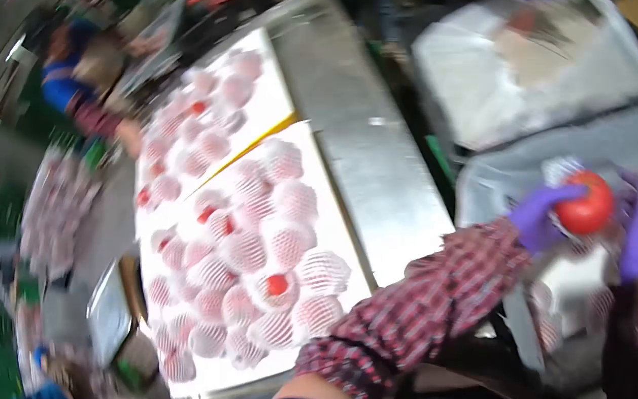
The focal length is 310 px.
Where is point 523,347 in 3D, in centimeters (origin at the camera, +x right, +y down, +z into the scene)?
(24.2, 18.0, 28.7)

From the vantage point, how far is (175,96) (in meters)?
0.933

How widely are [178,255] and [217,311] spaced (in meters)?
0.163

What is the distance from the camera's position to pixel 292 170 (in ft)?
2.013

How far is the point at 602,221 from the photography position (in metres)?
0.232

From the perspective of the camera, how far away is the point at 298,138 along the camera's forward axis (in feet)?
2.115

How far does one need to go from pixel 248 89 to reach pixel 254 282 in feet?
1.742

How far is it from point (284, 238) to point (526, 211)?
372 mm

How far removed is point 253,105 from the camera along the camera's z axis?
2.562ft

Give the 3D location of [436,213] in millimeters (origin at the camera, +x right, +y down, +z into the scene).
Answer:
(200, 22, 505)

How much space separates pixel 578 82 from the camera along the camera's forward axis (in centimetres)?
32.7

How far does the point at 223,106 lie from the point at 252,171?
0.317 meters

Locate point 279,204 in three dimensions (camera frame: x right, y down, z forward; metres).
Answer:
(-0.074, 0.009, 0.584)

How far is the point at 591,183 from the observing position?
24.0cm

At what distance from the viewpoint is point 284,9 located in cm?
96.9

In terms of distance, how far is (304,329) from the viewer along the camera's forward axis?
0.458 metres
